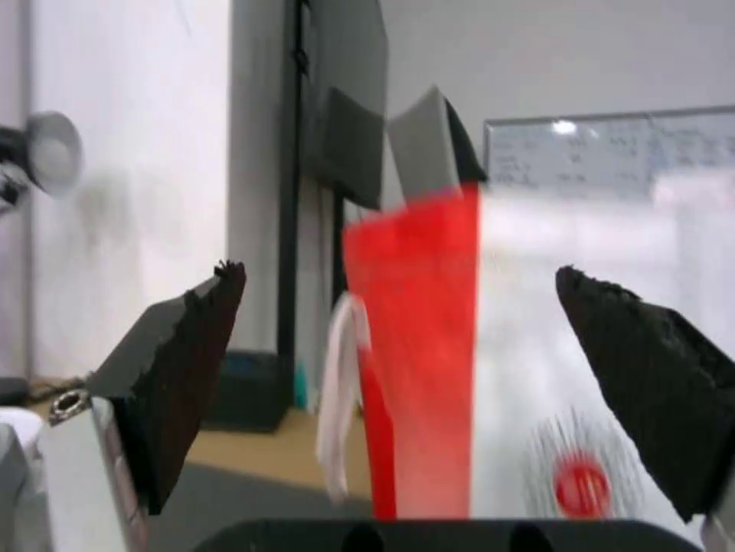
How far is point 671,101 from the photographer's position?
245.1 cm

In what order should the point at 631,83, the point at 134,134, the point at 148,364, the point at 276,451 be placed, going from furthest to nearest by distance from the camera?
1. the point at 631,83
2. the point at 134,134
3. the point at 276,451
4. the point at 148,364

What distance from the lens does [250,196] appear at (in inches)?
36.26

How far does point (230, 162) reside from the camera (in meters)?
0.839

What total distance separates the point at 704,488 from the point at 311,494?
1.622 feet

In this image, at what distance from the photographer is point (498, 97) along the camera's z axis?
2611 mm

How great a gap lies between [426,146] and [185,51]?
1052mm

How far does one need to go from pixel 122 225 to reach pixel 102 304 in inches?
6.21

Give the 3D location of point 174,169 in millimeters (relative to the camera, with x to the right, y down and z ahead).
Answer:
(-445, -174, 852)

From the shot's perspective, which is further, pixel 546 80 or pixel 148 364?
pixel 546 80

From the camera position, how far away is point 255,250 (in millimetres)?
957

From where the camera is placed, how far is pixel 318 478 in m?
0.564

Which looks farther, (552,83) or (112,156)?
(552,83)

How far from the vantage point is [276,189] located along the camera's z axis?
1.041 m

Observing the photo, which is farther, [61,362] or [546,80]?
[546,80]

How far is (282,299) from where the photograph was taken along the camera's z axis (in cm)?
95.5

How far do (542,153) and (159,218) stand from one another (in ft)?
8.026

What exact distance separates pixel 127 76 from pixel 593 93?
106.64 inches

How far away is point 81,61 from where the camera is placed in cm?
88.1

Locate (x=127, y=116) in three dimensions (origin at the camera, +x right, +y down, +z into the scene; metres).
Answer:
(-0.562, -0.271, 0.867)

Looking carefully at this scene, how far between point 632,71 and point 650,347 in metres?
3.100

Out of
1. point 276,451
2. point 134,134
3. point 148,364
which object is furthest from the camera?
point 134,134

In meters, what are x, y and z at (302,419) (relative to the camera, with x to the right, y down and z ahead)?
(-0.133, 0.223, 0.751)
